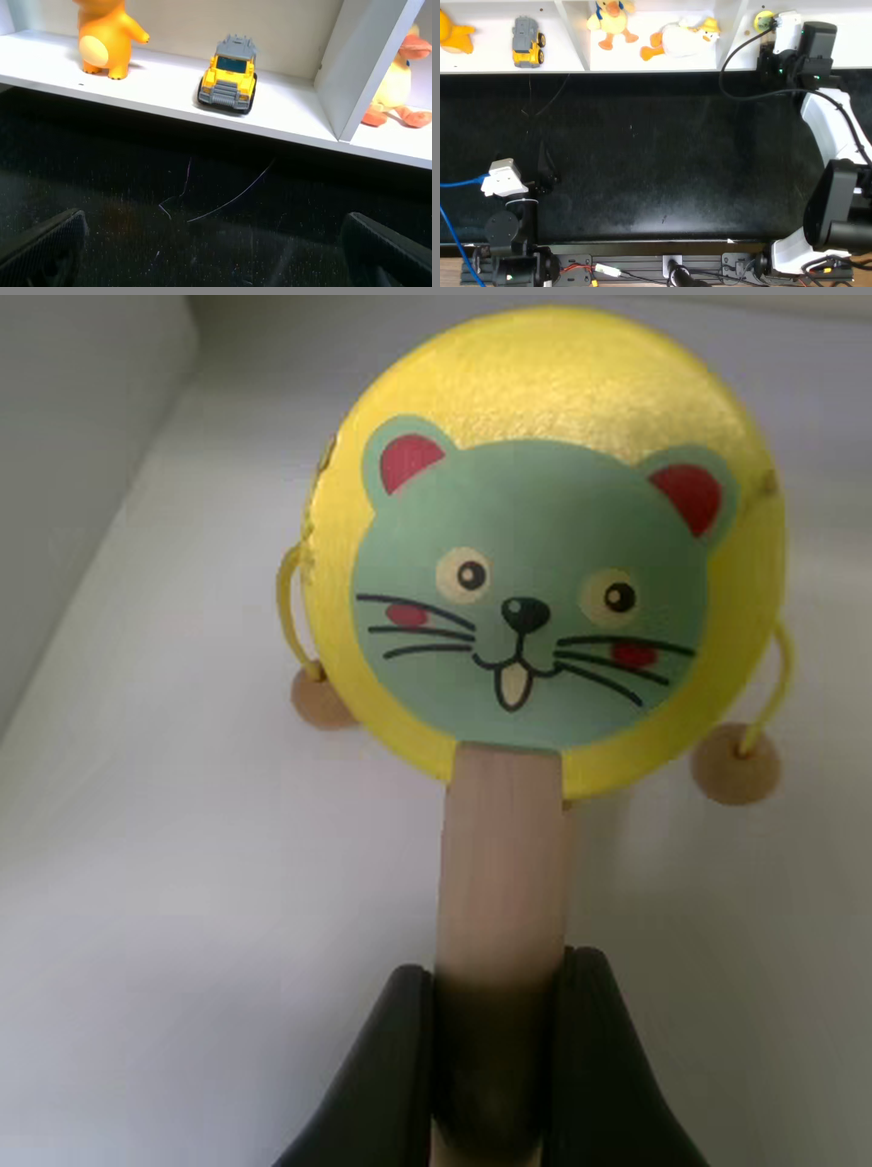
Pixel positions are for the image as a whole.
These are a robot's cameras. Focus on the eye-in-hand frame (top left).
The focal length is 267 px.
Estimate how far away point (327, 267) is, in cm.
26.5
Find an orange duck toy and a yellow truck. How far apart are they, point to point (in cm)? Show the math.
Orange duck toy: at (105, 37), depth: about 30.8 cm
Yellow truck: at (230, 75), depth: about 28.3 cm
Gap in the image plane: about 15.1 cm
Depth gap = 30.8 - 28.3 = 2.5 cm
Straight-line distance = sqrt(gap in the image plane^2 + depth gap^2) = sqrt(15.1^2 + 2.5^2) = 15.3 cm
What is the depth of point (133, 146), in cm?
39.7
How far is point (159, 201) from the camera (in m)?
0.312
